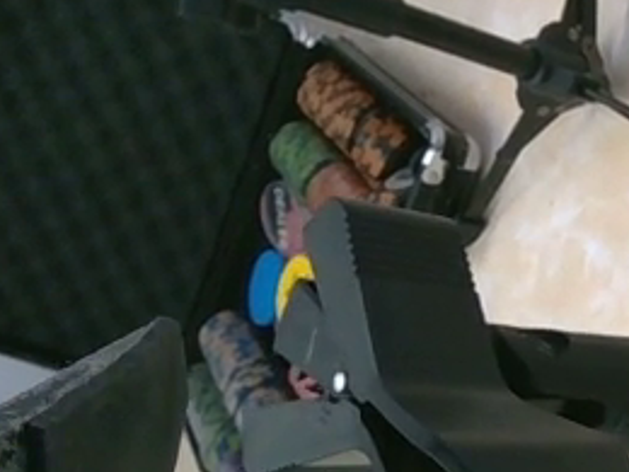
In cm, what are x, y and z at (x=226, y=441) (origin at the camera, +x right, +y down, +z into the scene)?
(-5.2, 13.0, 69.3)

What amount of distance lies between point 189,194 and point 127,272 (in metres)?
0.073

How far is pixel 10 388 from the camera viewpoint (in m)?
0.913

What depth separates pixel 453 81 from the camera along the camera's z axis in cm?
59.7

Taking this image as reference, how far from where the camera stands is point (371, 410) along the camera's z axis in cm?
16.1

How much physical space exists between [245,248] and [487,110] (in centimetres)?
25.2

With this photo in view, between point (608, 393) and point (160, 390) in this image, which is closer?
point (160, 390)

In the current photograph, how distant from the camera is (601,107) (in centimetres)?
47.4

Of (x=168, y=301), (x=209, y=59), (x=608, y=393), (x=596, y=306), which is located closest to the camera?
(x=608, y=393)

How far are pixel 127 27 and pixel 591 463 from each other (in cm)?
62.1

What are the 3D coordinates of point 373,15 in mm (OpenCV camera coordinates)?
(24, -86, 413)

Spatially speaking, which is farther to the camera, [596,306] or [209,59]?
[209,59]

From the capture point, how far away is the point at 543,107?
46.9 cm

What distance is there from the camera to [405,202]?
21.52 inches

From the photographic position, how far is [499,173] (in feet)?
1.669

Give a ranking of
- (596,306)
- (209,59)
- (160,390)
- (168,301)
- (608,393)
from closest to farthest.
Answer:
(160,390), (608,393), (596,306), (209,59), (168,301)

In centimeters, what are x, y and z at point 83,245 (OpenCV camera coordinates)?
(-15.5, 0.6, 77.7)

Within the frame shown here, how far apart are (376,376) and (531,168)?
37.1cm

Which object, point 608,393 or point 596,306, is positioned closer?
point 608,393

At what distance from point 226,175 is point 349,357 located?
59.7 centimetres

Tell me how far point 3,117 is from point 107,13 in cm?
9.9

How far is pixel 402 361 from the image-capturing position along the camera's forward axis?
0.165 metres

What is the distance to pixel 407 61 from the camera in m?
0.655
